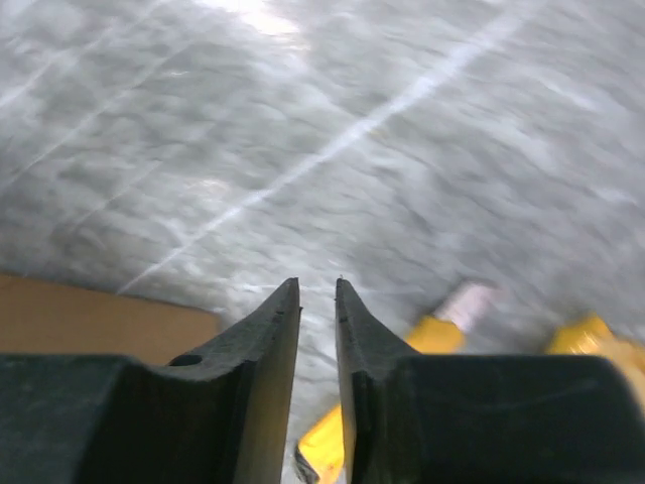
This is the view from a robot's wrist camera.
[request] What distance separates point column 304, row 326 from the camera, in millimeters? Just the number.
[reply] 213
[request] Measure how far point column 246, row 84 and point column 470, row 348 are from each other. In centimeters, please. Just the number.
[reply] 17.4
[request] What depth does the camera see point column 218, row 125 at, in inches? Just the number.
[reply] 7.3
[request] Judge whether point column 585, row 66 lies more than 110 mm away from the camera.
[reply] yes
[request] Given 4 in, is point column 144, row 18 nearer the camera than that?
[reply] no
